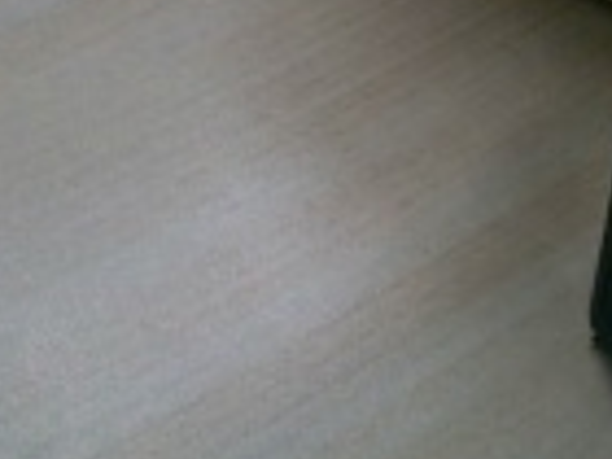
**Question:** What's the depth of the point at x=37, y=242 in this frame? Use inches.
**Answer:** 4.1 in, roughly.

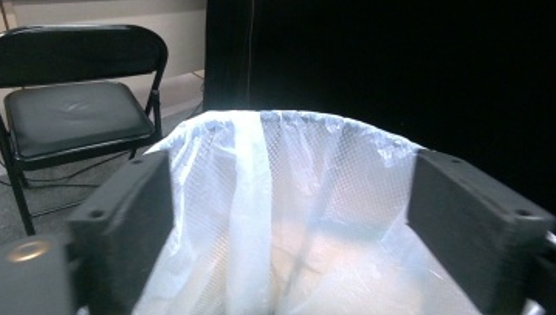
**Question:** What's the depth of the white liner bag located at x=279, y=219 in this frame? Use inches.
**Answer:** 10.9 in, roughly.

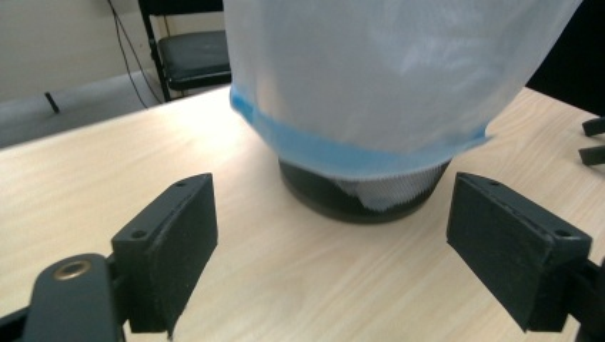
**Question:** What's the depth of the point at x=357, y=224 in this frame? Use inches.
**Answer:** 12.5 in, roughly.

